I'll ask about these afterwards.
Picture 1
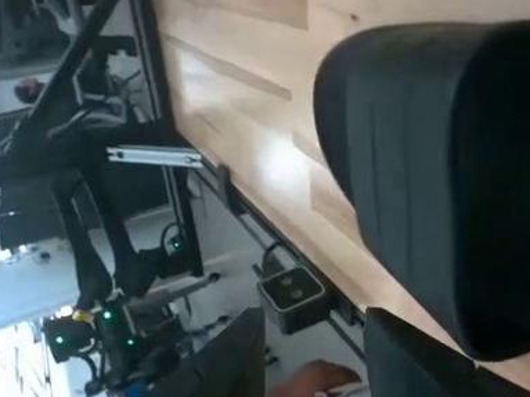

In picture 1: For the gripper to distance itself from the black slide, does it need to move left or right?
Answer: left
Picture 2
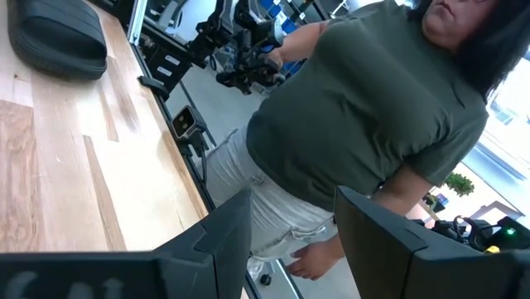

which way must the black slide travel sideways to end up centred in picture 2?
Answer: right
